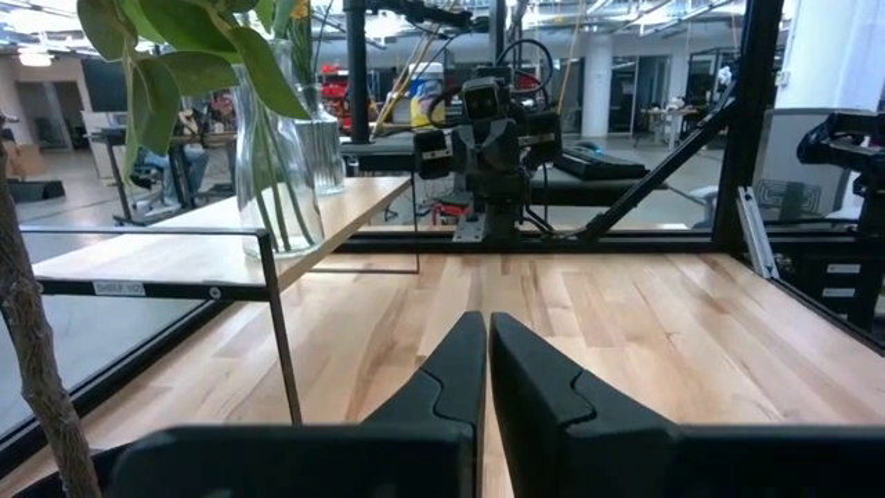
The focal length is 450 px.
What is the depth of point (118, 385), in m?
0.408
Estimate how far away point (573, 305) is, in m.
0.532
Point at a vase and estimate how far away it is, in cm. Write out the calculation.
Pixel: (274, 173)
Edge pixels: (236, 166), (304, 154)
Span in pixels = sqrt((304 - 236)^2 + (166 - 154)^2) = 69 px
Physical span: about 4.7 cm
Distance from the camera = focal length * physical span / span in pixels = 450 * 4.7 / 69 = 30.7 cm
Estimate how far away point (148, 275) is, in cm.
28.0
